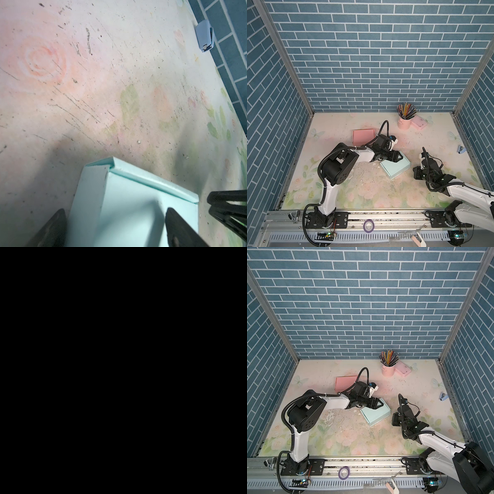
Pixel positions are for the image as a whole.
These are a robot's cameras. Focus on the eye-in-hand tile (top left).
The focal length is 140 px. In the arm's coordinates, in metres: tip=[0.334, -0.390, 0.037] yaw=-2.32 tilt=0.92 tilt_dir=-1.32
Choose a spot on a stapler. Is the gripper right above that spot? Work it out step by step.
Stapler: at (204, 35)
Going straight down, the gripper lands at: (113, 215)
Offset right in the image ≈ 0.267 m
Offset up in the image ≈ 0.324 m
Image right, in the arm's axes = (cos(yaw), sin(yaw)) = (cos(-2.32), sin(-2.32)) = (-0.681, -0.732)
Image up, in the arm's axes = (-sin(yaw), cos(yaw)) = (0.732, -0.681)
Move = offset right × image right + offset up × image up = 0.267 × (-0.681, -0.732) + 0.324 × (0.732, -0.681) = (0.055, -0.416) m
New position = tip + move = (0.334, -0.390) + (0.055, -0.416) = (0.389, -0.806) m
Length of the move = √(0.055² + (-0.416)²) = 0.420 m
Lined up (within 0.02 m)? 0.420 ≥ 0.02, so no
